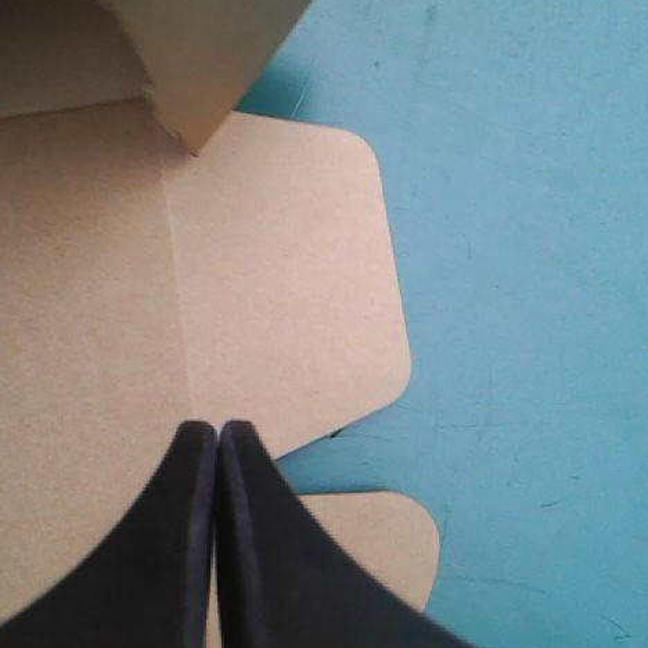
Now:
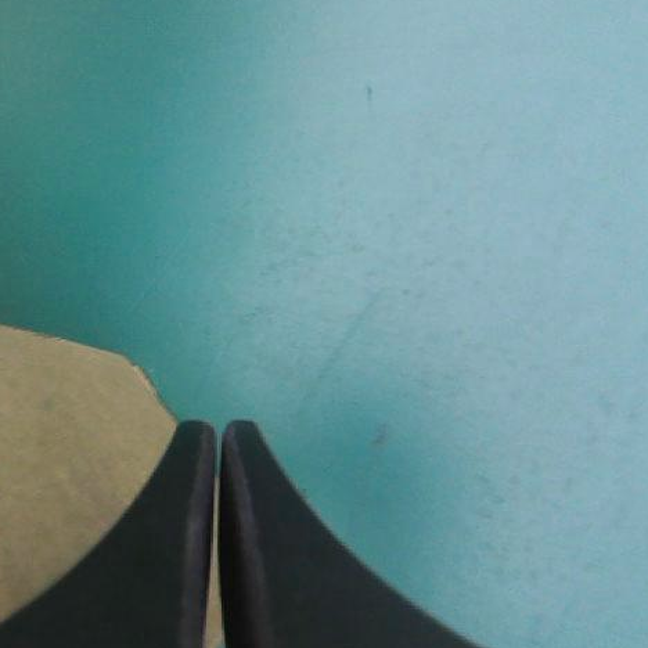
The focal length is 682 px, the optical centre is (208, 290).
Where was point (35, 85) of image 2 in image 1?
out of view
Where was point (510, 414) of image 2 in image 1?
out of view
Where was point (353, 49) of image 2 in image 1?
out of view
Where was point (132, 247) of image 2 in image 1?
out of view
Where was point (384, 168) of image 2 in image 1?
out of view
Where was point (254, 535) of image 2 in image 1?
on the gripper
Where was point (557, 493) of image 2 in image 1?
[572, 30]
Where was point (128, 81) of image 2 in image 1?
out of view
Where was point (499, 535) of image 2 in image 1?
[535, 64]
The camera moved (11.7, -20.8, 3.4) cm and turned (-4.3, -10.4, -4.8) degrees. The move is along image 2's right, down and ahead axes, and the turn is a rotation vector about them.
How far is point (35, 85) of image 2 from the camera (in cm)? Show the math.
Match in image 1: out of view, so can't triangulate
Depth by eye ≈ 32.9 cm
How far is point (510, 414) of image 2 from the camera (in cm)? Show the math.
Match in image 1: out of view, so can't triangulate
Depth by eye ≈ 26.3 cm
